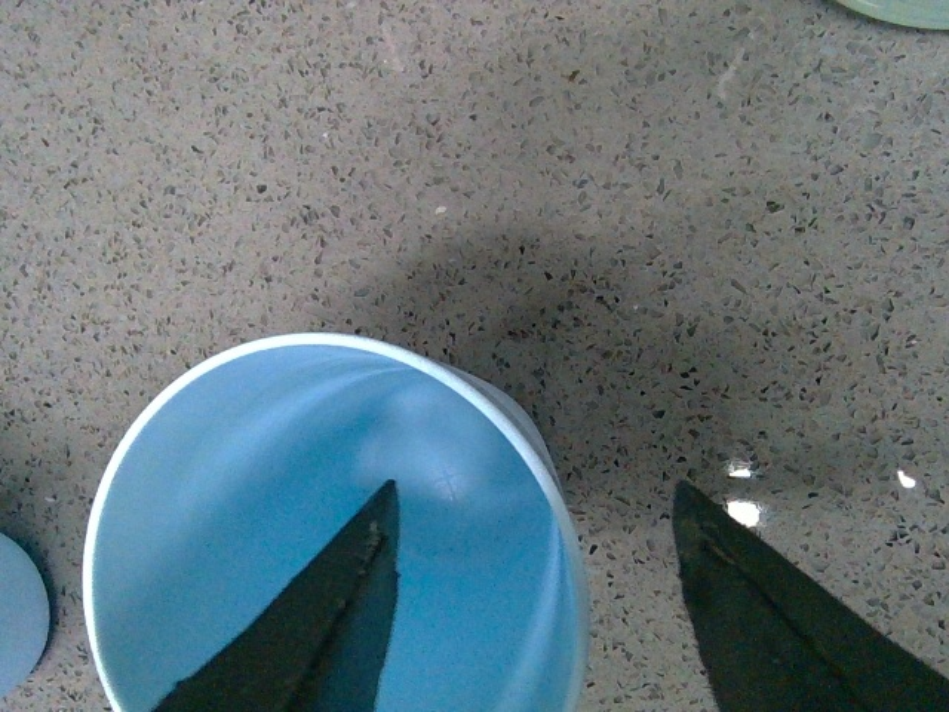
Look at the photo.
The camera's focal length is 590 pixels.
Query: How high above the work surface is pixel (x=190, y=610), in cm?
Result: 6.5cm.
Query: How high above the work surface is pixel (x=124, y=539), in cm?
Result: 7.7cm.
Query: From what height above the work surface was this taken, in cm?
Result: 15.4cm.
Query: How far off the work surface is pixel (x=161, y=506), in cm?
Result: 7.0cm.
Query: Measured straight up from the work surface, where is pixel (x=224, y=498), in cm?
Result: 5.5cm.
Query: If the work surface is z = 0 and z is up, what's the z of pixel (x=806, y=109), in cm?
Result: 0.0cm.
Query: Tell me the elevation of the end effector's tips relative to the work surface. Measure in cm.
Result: 5.4cm.
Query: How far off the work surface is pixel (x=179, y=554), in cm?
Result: 6.6cm.
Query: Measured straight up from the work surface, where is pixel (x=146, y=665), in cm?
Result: 7.4cm.
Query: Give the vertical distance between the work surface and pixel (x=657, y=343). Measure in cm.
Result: 0.0cm.
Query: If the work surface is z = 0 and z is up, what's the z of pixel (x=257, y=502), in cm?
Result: 4.5cm.
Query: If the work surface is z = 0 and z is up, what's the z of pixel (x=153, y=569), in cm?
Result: 7.1cm.
